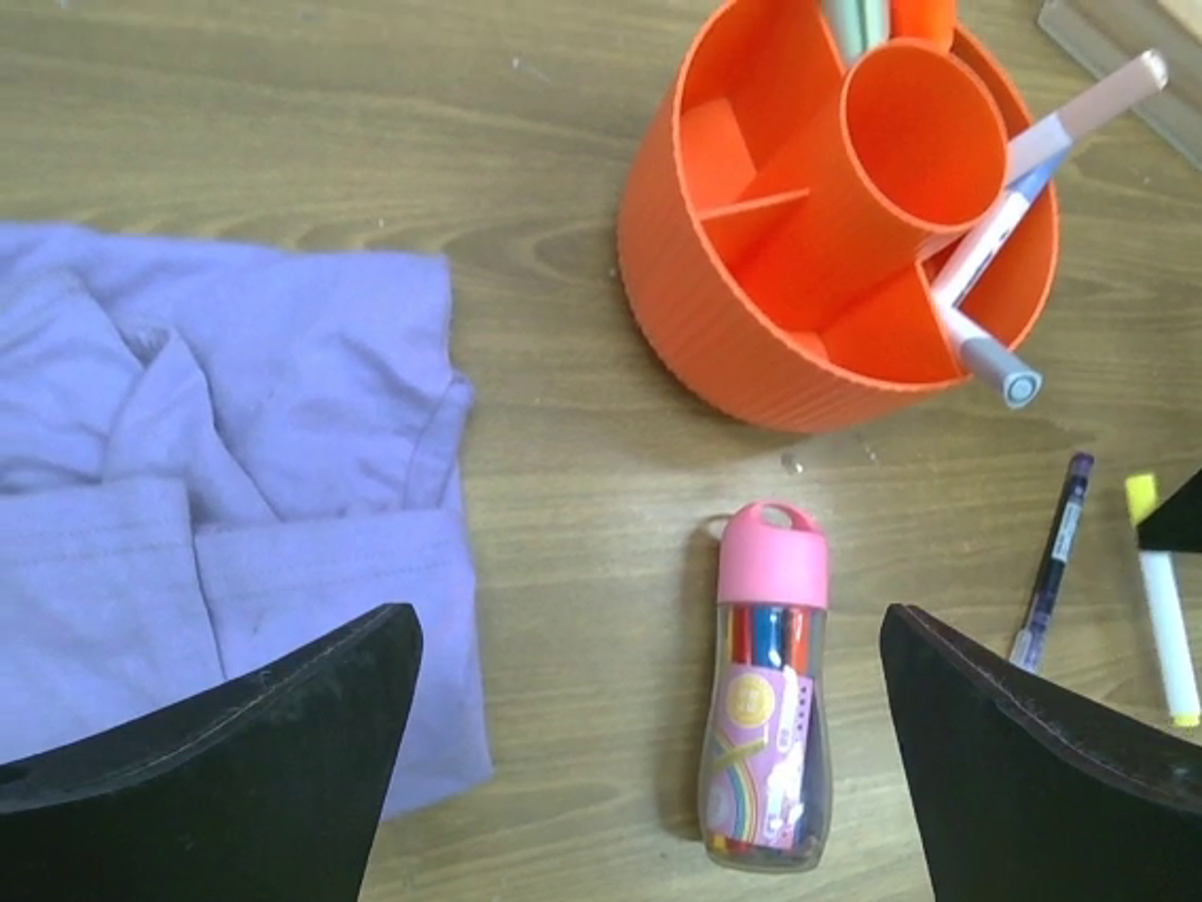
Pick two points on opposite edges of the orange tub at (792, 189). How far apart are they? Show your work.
Physical span ≈ 12.1 cm
Opposite edges: (760, 425), (848, 72)
Apparent span = √((848 - 760)² + (425 - 72)²) = 364 px
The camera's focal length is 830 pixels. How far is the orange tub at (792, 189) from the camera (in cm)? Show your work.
Distance from the camera = focal length · physical span / apparent span = 830 · 12.1 / 364 = 27.6 cm
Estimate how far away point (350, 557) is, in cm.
25.0
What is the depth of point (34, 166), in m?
0.27
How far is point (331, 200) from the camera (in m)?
0.31
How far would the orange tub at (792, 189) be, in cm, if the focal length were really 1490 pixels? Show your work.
Distance from the camera = focal length · physical span / apparent span = 1490 · 12.1 / 364 = 49.5 cm
